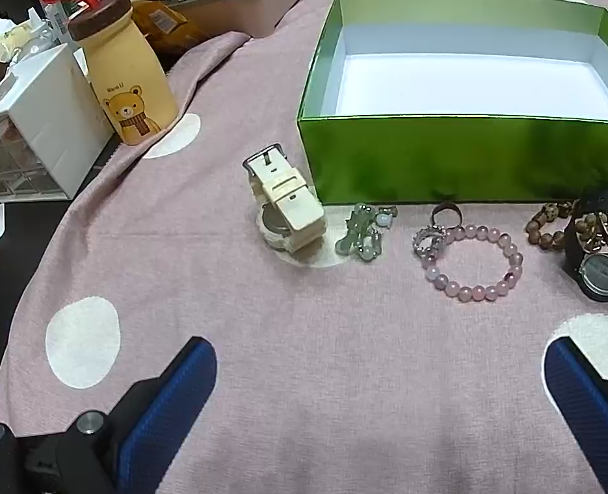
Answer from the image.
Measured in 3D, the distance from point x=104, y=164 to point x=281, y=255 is 241 mm.
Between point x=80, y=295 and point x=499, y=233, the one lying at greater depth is point x=80, y=295.
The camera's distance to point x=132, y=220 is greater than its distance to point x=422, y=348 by 102 mm.
